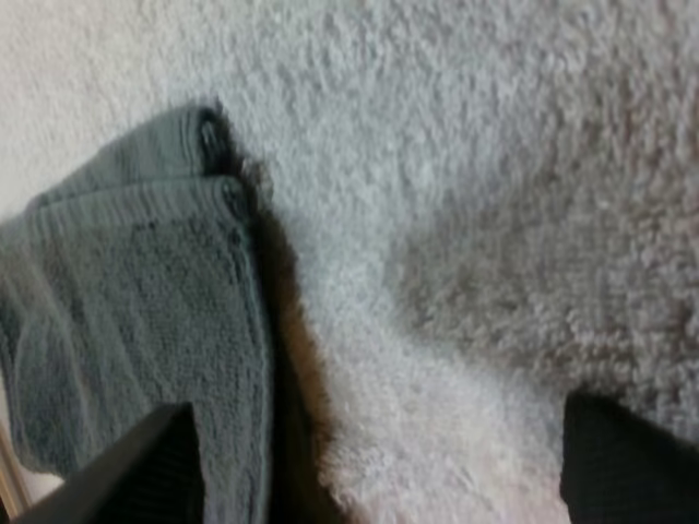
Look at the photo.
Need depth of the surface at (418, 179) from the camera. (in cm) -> 13.5 cm.
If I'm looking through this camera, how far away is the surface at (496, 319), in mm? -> 132 mm.
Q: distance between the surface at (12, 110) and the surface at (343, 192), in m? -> 0.257 m.
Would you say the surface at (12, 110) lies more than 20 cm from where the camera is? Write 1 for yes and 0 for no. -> 1
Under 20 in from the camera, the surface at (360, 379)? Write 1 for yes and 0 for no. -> 1
